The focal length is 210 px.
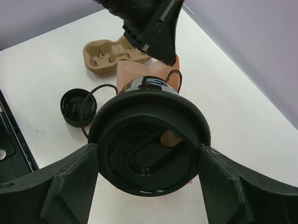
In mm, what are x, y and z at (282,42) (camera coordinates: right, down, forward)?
(377, -196, 583)

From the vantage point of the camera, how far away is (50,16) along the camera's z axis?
2.392 ft

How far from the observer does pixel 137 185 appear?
0.15 metres

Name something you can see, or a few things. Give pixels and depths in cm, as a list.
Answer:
- bag [130,72]: 33.6 cm
- lidded cup [149,146]: 14.4 cm

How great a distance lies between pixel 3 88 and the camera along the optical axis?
62.4 centimetres

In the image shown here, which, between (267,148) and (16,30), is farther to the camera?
(16,30)

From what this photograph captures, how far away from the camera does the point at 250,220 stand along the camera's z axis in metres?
0.07

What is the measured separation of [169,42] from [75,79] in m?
0.43

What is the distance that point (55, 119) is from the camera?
59.9 centimetres

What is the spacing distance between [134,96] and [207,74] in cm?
62.1

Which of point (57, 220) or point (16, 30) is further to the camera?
point (16, 30)

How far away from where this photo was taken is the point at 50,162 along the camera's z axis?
1.805 feet

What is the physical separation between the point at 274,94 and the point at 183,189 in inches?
17.37

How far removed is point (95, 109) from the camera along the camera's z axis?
1.789ft

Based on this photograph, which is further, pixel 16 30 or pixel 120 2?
pixel 16 30

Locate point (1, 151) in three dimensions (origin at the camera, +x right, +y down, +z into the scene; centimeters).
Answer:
(-39.0, 10.3, 54.4)

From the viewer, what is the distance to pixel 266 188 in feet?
0.22

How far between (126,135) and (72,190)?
53mm
